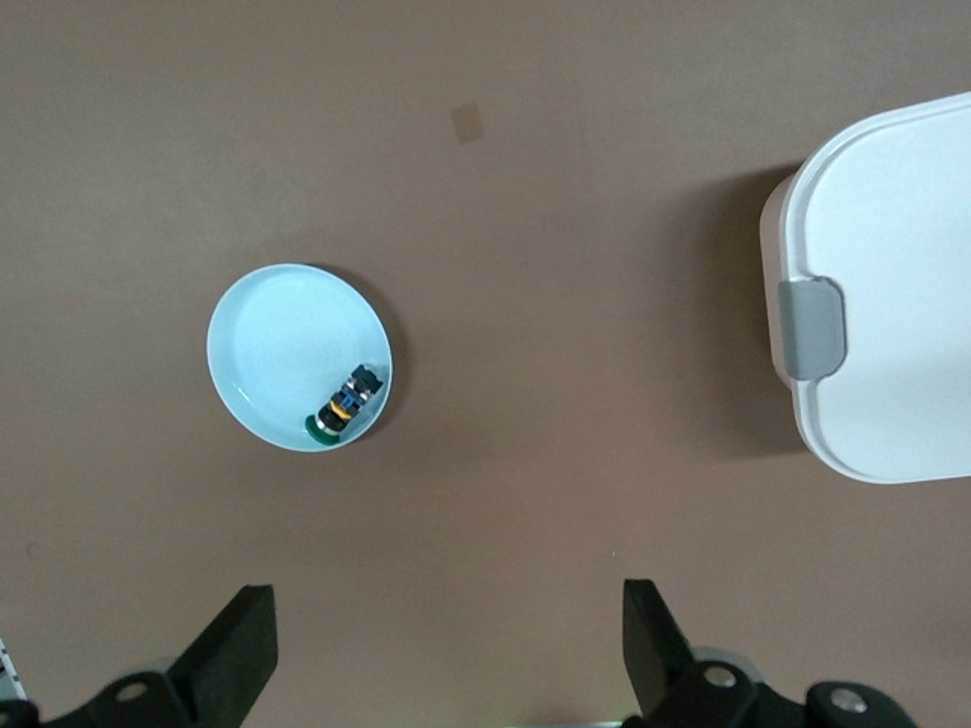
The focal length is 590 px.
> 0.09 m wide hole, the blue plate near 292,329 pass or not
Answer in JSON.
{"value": false}
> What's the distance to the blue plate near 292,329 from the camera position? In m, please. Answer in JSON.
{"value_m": 0.570}
